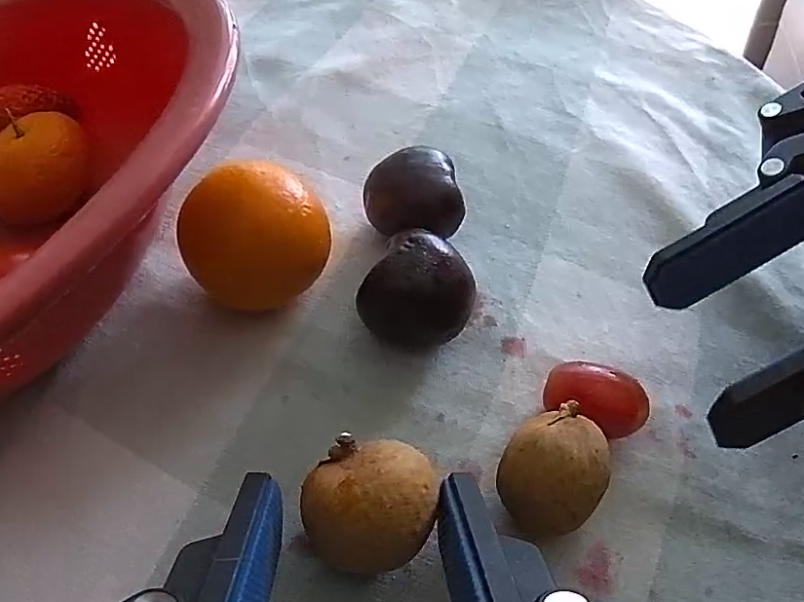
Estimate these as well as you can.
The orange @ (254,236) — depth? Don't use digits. fourteen centimetres
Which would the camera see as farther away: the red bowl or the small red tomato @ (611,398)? the red bowl
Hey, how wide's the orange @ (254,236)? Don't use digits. four centimetres
